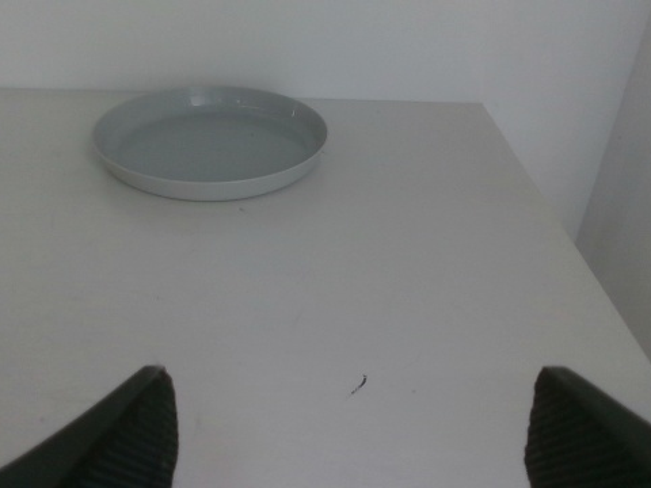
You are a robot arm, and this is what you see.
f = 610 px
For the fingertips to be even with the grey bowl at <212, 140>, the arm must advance 16.8 in.
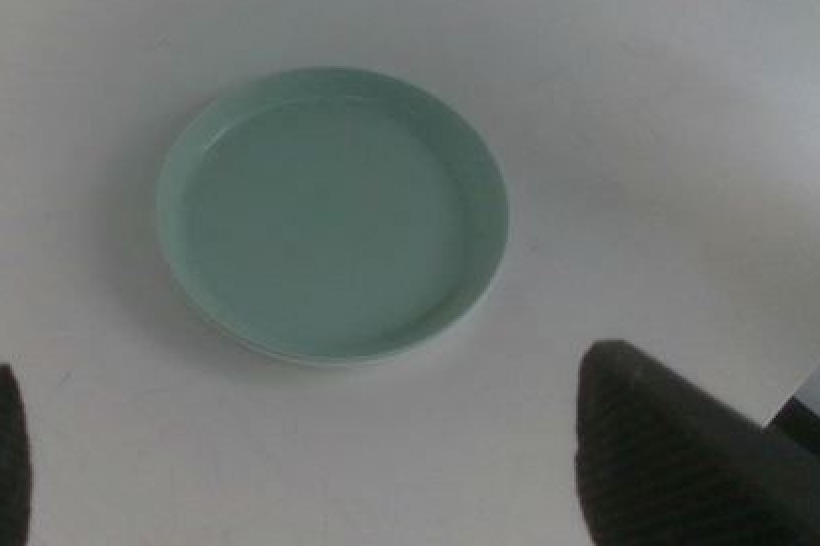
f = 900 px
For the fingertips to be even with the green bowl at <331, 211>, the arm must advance 13.7 in.
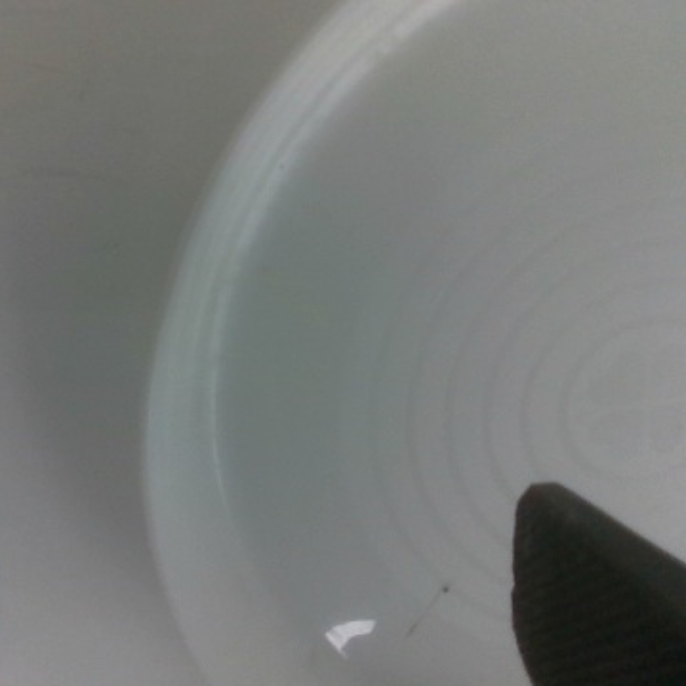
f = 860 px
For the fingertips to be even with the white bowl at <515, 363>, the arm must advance 1.6 in.
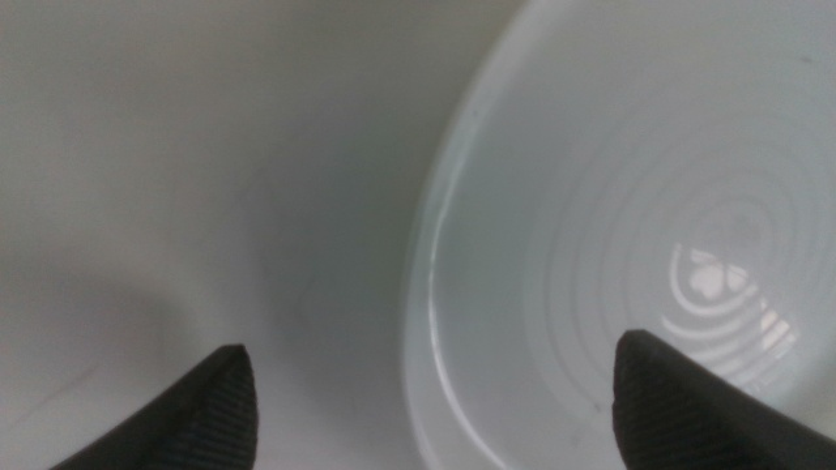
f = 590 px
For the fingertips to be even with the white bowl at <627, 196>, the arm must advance 1.6 in.
